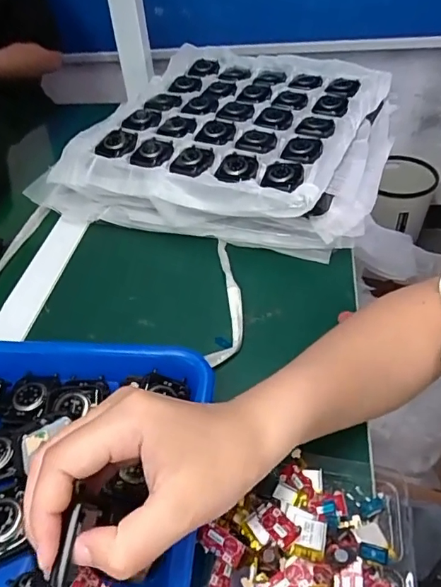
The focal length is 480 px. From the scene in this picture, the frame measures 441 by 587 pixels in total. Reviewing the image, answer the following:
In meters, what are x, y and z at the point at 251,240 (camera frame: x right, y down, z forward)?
(0.031, -0.054, 0.486)

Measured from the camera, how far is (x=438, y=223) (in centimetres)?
133.4

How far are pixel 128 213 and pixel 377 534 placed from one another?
1.234ft

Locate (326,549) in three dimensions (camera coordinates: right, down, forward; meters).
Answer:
(0.059, 0.143, 0.271)

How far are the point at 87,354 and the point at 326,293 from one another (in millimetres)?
224

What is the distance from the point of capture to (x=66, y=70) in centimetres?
115.4

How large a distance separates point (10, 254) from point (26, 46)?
72.8cm

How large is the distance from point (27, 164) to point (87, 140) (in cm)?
79.1

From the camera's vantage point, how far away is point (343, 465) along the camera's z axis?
0.318 metres

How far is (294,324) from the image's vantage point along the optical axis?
426 mm

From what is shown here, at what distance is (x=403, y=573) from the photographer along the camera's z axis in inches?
10.73

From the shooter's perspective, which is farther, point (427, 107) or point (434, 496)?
point (427, 107)

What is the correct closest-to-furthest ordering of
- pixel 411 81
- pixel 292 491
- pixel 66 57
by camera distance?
pixel 292 491 < pixel 411 81 < pixel 66 57

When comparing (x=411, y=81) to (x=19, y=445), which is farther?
(x=411, y=81)

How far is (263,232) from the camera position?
1.576 ft

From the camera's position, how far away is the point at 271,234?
1.573 ft

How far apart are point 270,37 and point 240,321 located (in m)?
1.160

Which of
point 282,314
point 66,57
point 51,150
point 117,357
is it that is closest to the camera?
point 117,357

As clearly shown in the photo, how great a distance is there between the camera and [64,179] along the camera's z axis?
1.662 feet

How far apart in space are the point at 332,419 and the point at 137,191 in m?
0.301

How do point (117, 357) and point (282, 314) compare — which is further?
point (282, 314)

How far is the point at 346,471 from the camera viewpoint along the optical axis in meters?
0.316

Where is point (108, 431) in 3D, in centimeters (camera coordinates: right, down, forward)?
(-5.0, 6.1, 21.2)
